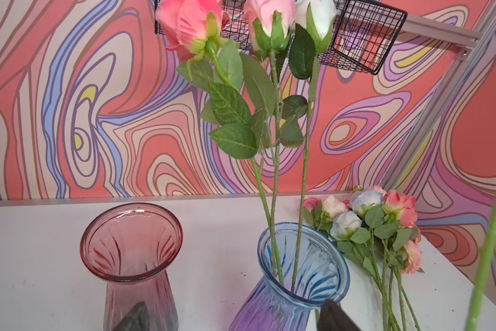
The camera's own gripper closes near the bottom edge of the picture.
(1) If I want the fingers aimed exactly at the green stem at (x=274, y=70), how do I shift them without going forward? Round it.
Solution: right: 5 cm, then up: 7 cm
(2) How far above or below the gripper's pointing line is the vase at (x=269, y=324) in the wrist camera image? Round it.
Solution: down: 19 cm
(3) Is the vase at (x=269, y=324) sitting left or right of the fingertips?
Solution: right
